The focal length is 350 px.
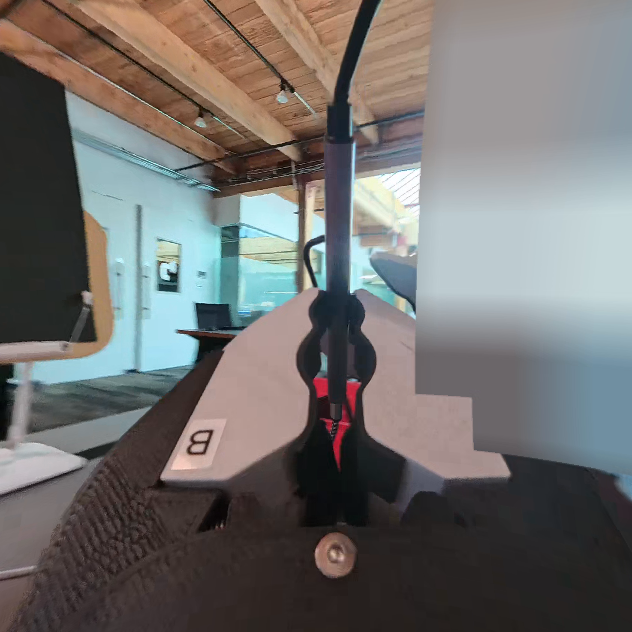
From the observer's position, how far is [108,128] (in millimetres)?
4639

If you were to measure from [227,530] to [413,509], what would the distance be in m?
0.030

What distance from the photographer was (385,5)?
9.187ft

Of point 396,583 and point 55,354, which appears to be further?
point 55,354

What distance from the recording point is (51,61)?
3.650m

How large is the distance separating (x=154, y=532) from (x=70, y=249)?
605 mm

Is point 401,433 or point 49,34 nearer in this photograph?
point 401,433

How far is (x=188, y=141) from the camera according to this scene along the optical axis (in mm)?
5048

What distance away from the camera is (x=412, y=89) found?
3771 mm

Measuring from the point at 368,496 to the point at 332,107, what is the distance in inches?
4.23

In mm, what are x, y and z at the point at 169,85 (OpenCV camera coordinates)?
(-1615, -2589, 4061)

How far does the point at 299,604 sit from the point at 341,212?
88 mm

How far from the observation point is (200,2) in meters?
2.975

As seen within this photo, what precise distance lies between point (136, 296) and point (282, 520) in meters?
5.658

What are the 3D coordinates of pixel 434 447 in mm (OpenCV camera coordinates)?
(24, 26, 67)

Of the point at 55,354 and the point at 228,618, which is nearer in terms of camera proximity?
the point at 228,618

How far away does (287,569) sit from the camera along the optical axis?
0.048m

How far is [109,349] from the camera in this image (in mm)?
4844

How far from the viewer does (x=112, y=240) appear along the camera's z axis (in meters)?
4.846

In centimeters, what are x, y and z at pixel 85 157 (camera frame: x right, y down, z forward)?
(-280.8, -195.5, 452.5)

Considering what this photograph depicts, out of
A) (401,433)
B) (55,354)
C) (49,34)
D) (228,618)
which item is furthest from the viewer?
(49,34)

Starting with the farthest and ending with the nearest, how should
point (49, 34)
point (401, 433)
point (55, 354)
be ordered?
point (49, 34)
point (55, 354)
point (401, 433)

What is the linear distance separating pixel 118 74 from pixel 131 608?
5.201 m
